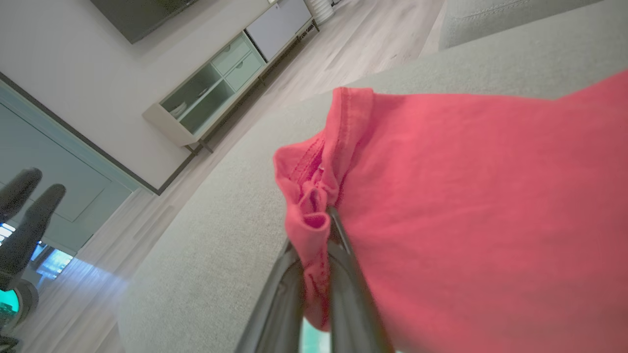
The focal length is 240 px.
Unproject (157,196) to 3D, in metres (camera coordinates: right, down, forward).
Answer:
(-1.339, 0.007, 2.040)

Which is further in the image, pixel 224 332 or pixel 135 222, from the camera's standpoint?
pixel 135 222

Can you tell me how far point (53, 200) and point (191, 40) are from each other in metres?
2.437

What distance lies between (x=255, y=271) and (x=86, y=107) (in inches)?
85.23

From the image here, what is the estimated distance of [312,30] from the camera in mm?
2973

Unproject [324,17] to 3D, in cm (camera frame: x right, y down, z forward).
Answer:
(11.4, -215.3, 287.0)

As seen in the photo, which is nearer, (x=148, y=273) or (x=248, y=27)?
(x=148, y=273)

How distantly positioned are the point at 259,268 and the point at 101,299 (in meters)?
1.819

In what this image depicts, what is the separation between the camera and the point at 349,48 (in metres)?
1.738

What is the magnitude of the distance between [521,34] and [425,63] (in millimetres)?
91

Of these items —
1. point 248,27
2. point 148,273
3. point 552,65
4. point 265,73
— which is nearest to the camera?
point 552,65

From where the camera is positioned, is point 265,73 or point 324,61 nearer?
point 324,61

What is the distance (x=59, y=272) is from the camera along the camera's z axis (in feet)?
7.260

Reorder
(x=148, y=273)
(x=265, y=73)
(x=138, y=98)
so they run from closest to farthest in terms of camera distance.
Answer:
(x=148, y=273) → (x=138, y=98) → (x=265, y=73)

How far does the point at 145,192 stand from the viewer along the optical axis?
230.2 centimetres

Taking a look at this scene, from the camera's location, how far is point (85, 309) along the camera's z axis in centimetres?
145.6

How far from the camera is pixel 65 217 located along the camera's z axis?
2076 mm

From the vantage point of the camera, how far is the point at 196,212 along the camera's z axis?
1.228 ft

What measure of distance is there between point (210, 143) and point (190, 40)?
880 mm

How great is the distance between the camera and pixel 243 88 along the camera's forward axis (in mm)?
2102

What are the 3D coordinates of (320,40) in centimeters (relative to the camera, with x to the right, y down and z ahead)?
(6.1, -156.2, 240.3)

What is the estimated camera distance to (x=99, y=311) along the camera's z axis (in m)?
1.326

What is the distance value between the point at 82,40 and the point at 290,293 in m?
2.423
